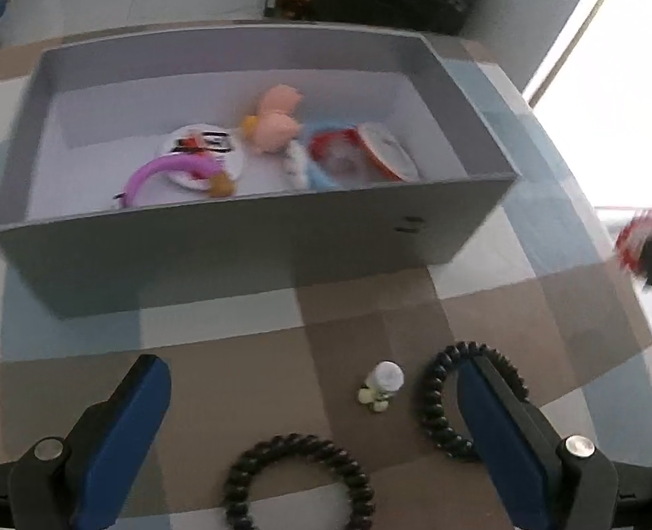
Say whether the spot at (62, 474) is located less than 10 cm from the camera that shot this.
Yep
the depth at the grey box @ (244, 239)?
13.0 cm
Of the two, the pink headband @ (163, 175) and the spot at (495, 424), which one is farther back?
The pink headband @ (163, 175)
